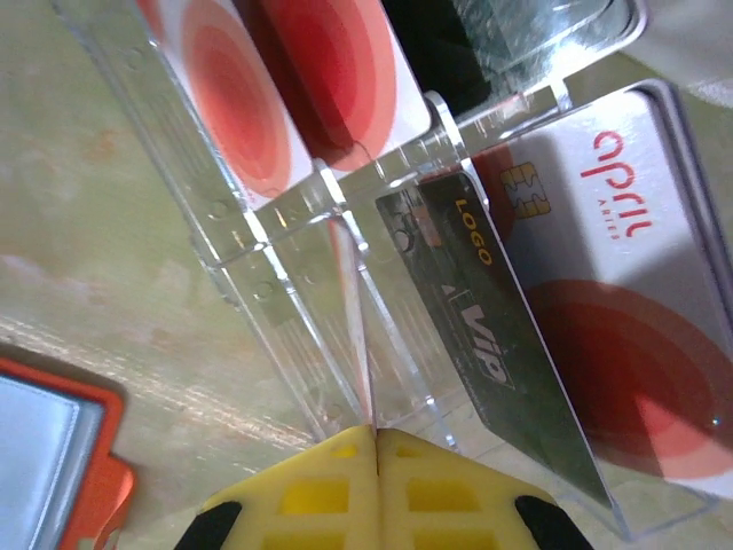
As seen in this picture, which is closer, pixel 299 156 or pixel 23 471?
pixel 299 156

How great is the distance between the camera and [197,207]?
0.177 metres

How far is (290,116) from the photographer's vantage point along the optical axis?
0.116m

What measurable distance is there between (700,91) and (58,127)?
0.254m

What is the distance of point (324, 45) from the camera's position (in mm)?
100

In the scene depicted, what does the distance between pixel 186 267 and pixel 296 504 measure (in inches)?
5.18

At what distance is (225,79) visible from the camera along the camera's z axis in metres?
0.120

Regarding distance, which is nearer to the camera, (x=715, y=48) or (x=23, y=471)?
(x=715, y=48)

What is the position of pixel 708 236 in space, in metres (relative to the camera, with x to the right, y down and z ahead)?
(0.058, -0.007, 0.076)

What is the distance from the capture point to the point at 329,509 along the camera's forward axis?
73 millimetres

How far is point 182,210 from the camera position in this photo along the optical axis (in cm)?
17.6

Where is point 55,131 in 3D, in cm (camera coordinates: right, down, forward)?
(-11.9, -5.5, 16.7)

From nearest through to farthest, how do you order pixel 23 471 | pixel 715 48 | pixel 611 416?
pixel 611 416 → pixel 715 48 → pixel 23 471

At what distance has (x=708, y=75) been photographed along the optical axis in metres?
0.171

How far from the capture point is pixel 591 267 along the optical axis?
0.093 metres

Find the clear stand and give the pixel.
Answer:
[275,275]

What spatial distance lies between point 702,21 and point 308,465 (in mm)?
185

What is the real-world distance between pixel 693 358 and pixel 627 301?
0.016 m
